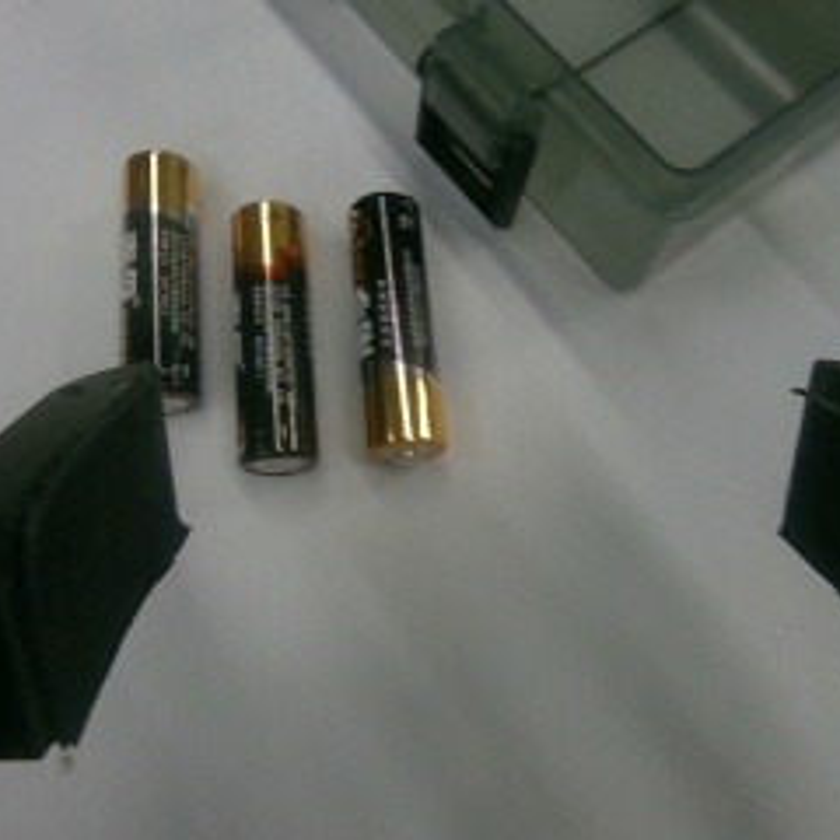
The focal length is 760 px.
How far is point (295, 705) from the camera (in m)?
0.12
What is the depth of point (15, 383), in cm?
14.2
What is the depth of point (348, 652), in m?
0.13
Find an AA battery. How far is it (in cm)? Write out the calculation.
Position in the image: (397, 355)
Endpoints: (377, 193), (409, 461)
Apparent size = sqrt((409 - 377)**2 + (461 - 193)**2) = 270 px
Actual size ~ 5.0 cm
Depth = focal length * actual size / apparent size = 760 * 5.0 / 270 = 14.1 cm
